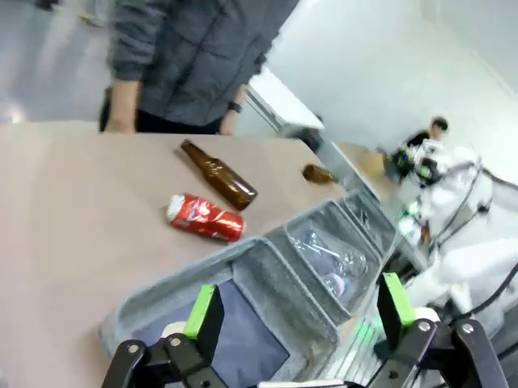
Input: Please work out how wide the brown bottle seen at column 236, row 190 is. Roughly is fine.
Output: Around 0.05 m across.
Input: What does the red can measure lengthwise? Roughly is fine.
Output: I'd put the red can at 0.14 m.
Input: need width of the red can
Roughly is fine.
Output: 0.05 m or so.
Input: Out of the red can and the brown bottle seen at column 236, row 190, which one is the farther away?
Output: That's the brown bottle.
